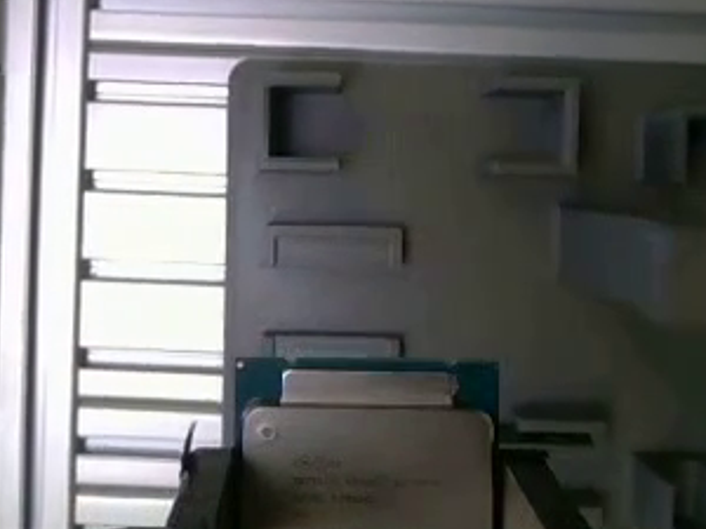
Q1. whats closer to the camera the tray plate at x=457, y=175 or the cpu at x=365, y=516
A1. cpu

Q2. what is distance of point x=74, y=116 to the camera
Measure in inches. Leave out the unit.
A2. 15.7

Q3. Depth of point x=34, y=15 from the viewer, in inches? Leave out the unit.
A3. 15.4

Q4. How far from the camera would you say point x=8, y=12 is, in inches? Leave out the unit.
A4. 15.2

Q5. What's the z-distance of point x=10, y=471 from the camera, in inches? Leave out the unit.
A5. 16.2

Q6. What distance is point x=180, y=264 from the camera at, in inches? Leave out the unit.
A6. 16.1

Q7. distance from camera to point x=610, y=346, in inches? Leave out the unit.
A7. 16.3

